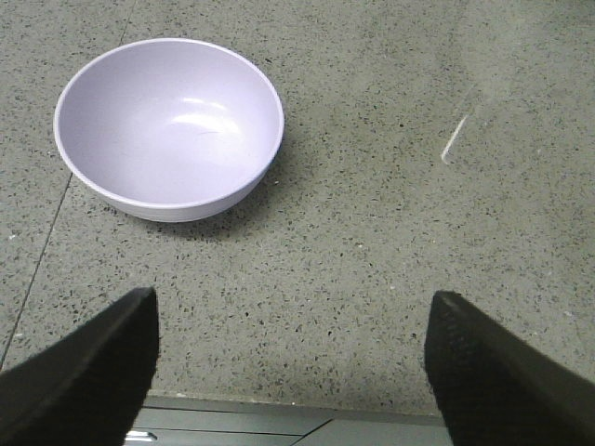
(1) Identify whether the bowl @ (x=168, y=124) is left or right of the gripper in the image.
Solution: left
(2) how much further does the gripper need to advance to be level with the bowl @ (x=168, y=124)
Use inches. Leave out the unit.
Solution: 8.9
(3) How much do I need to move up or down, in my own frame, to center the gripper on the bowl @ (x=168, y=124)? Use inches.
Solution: 0.4 up
